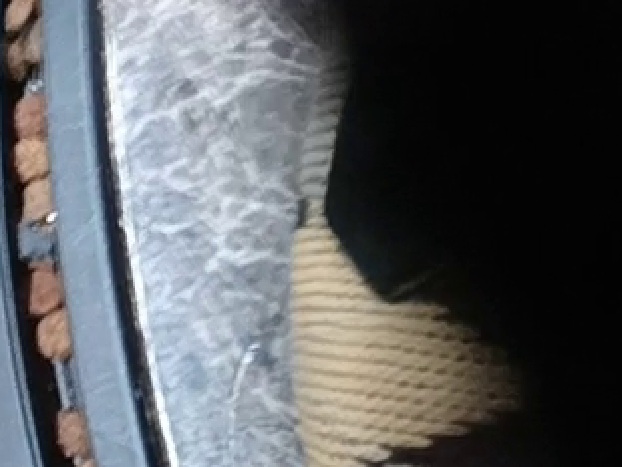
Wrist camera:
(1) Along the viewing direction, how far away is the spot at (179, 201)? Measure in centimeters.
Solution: 10.4 centimeters.
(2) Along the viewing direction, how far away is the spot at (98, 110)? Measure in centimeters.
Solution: 10.7 centimeters.
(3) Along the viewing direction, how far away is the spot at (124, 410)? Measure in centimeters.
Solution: 9.7 centimeters.
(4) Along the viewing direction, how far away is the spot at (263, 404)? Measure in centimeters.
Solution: 9.7 centimeters.
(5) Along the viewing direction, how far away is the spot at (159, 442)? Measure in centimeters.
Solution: 9.6 centimeters.
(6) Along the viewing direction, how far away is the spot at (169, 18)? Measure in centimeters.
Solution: 11.0 centimeters.
